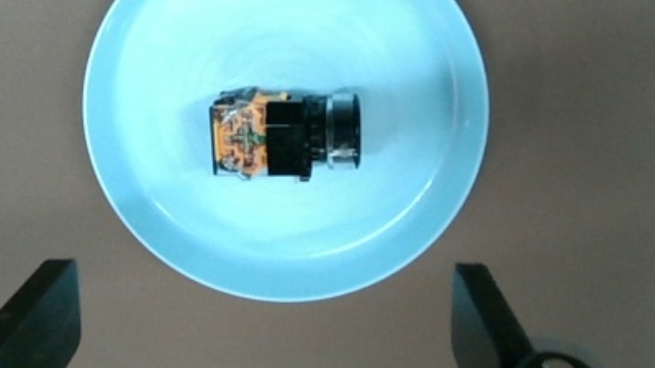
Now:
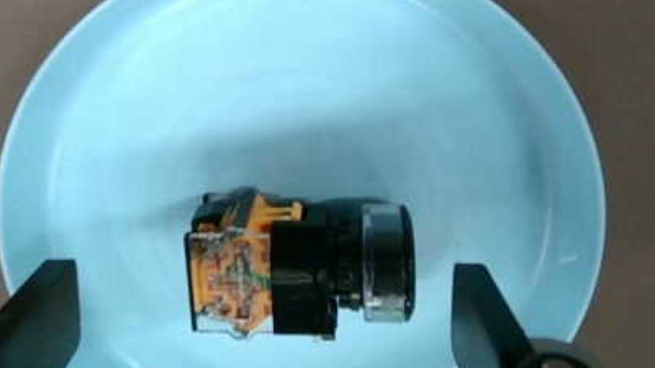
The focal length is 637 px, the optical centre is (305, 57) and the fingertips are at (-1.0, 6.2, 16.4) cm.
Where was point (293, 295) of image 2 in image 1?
[281, 147]
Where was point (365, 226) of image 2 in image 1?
[329, 105]
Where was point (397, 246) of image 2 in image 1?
[349, 118]
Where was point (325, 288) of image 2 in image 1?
[302, 146]
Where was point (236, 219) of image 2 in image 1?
[243, 98]
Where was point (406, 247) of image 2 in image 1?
[355, 119]
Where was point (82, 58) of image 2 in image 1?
out of view
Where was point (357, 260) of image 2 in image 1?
[323, 127]
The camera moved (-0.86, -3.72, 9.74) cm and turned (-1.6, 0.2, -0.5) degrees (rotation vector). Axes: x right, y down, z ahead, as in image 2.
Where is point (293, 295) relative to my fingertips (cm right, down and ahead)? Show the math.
Same point in image 1: (281, 147)
Lens distortion: small
With the camera's turn undone = (281, 147) rotated by (1.6, -0.2, 0.5) degrees = (278, 129)
Disparity in y = 129 - 295 = -166 px
Pixels from centre = 129 - 57 = 72 px
Depth = (focal length × move down - pixels from centre × move ahead) / disparity = (637 × (-3.72) - 72 × 9.74) / (-166) = (-2369.64 - 701.28) / (-166) = -3070.92 / (-166) = 18.5 cm
Right of the camera = (x - centre x) × depth / focal length = (293 - 305) × 18.5 / 637 = -0.3 cm
Down from the camera = (y - centre y) × depth / focal length = (295 - 57) × 18.5 / 637 = 6.9 cm
From the fingertips = (right, down, depth) - fingertips = (-0.3, 6.9, 18.5) - (-1.0, 6.2, 16.4) = (0.7, 0.7, 2.1) cm
Would closing now pinch that exact spot? no
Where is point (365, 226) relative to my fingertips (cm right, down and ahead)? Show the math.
Same point in image 1: (329, 105)
Lens distortion: small
With the camera's turn undone = (329, 105) rotated by (1.6, -0.2, 0.5) degrees = (326, 87)
Disparity in y = 87 - 226 = -139 px
Pixels from centre = 87 - 57 = 30 px
Depth = (focal length × move down - pixels from centre × move ahead) / disparity = (637 × (-3.72) - 30 × 9.74) / (-139) = (-2369.64 - 292.2) / (-139) = -2661.84 / (-139) = 19.1 cm
Right of the camera = (x - centre x) × depth / focal length = (365 - 305) × 19.1 / 637 = 1.8 cm
Down from the camera = (y - centre y) × depth / focal length = (226 - 57) × 19.1 / 637 = 5.1 cm
From the fingertips = (right, down, depth) - fingertips = (1.8, 5.1, 19.1) - (-1.0, 6.2, 16.4) = (2.8, -1.1, 2.7) cm
Would closing now pinch that exact spot? no
